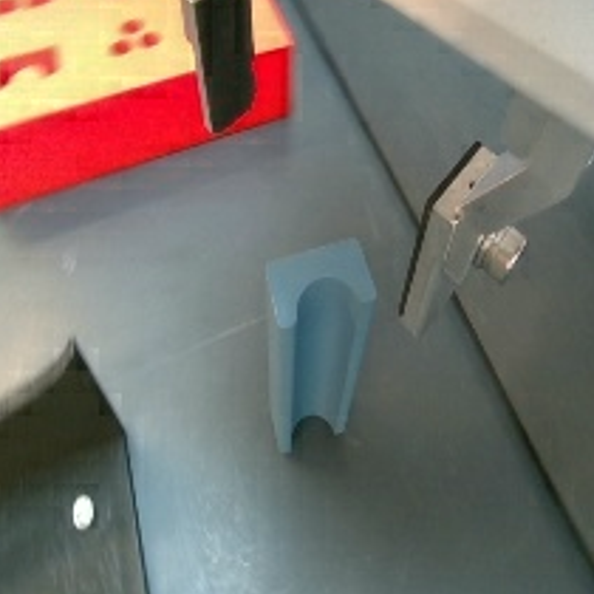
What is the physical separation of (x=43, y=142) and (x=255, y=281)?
0.16 meters

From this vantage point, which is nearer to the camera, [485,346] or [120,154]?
[485,346]

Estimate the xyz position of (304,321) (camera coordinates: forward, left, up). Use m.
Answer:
(0.183, -0.003, -0.007)

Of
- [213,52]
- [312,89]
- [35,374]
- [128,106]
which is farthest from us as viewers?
[312,89]

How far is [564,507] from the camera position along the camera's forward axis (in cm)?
22.7

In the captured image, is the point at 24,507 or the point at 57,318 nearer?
the point at 24,507

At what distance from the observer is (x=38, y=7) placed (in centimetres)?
33.0

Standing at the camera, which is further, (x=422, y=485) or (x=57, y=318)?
(x=57, y=318)

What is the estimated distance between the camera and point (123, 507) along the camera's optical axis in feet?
0.73

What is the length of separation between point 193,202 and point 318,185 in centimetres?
9.2

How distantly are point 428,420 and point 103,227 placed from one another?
0.767ft

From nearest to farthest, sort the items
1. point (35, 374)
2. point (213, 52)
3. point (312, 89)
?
point (213, 52), point (35, 374), point (312, 89)

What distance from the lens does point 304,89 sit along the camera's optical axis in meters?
0.38

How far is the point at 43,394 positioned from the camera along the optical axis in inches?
7.38

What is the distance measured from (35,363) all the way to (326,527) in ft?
0.60

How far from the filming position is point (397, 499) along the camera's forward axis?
0.23 m

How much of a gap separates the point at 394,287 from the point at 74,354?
191 mm

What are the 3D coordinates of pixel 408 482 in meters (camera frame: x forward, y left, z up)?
(0.238, -0.060, -0.074)

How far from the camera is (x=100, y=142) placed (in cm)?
30.8

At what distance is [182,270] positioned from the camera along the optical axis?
0.957 feet

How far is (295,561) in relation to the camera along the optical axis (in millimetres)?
220

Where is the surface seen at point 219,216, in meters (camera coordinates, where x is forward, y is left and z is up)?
(0.312, 0.055, 0.043)

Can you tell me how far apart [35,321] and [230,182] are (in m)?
0.15
